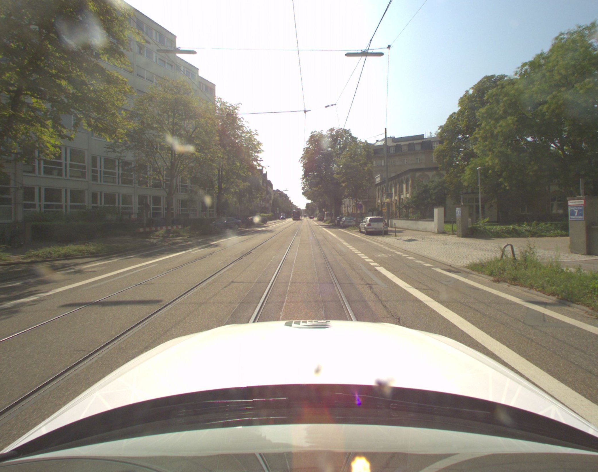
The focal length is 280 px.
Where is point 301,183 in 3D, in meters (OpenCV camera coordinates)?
(0.53, -9.65, 51.39)

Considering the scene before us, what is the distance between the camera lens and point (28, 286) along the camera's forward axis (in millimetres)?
6636

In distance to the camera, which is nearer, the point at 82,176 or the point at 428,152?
the point at 82,176

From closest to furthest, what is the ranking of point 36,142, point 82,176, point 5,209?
1. point 36,142
2. point 5,209
3. point 82,176

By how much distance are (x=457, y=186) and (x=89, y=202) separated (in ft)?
124

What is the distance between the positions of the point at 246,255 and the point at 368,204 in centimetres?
6266

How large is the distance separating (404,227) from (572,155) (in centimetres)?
1276

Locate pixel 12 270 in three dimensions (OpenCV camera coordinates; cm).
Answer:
(-840, 99, 849)

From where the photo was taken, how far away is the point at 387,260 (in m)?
9.62

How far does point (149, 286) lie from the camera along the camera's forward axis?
6.27 meters

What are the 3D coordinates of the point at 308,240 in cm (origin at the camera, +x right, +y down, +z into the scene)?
(64, 24, 1698)

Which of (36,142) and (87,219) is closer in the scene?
(36,142)

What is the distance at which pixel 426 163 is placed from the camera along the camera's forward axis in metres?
63.0

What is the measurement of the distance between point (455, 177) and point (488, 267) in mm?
35071

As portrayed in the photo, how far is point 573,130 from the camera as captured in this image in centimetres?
1596

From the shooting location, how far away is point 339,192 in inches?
1742

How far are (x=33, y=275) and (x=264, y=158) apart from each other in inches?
1101

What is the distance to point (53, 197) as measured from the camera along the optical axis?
28744 mm

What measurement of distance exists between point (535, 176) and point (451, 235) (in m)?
6.68

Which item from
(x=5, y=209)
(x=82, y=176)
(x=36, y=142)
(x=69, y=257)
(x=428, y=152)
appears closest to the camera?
(x=69, y=257)

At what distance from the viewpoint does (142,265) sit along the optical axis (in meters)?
9.09

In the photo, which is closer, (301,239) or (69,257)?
(69,257)

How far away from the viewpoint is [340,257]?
1015 centimetres
